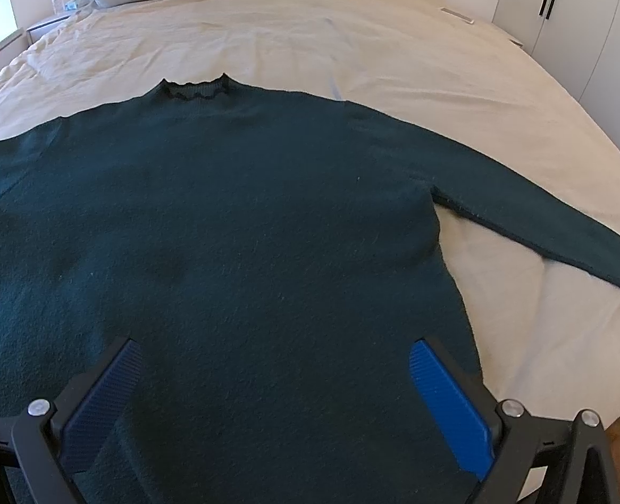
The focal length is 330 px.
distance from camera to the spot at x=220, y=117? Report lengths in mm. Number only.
341
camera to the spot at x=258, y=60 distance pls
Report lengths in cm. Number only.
48.2
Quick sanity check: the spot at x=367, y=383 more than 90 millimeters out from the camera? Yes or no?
yes
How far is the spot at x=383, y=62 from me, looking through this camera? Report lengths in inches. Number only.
21.1
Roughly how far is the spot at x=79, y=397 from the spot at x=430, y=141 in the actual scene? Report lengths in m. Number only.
0.406
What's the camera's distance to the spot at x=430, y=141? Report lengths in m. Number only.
0.366
